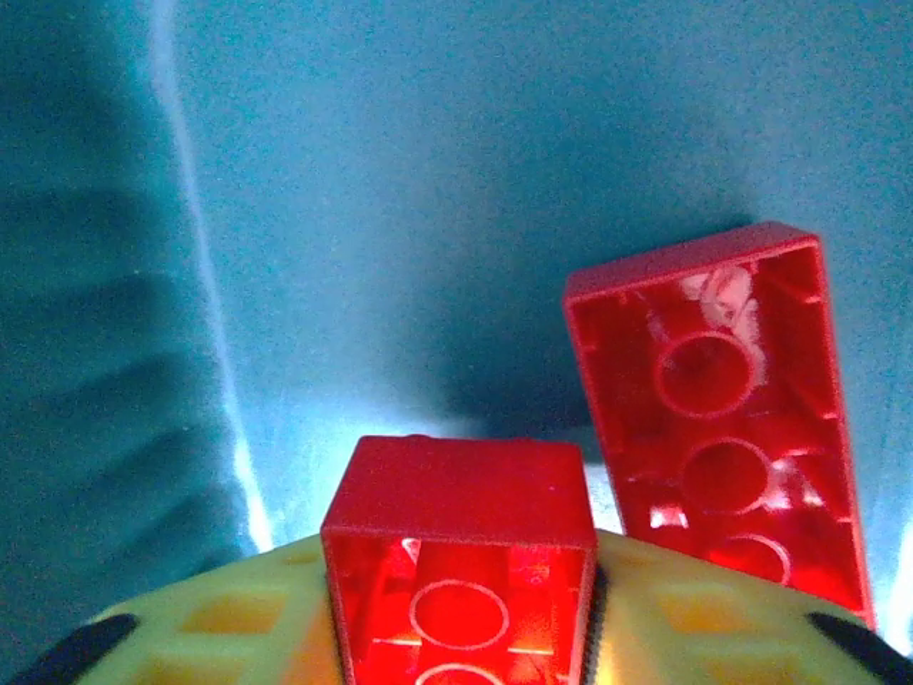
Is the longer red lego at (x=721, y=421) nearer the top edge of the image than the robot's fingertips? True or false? True.
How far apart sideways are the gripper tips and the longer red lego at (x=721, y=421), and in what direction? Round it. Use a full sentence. In the left-right direction, the longer red lego at (x=721, y=421) is displaced from the claw by 4 cm right.
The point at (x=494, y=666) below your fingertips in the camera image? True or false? True.
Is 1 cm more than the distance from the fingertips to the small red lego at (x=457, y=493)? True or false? False.
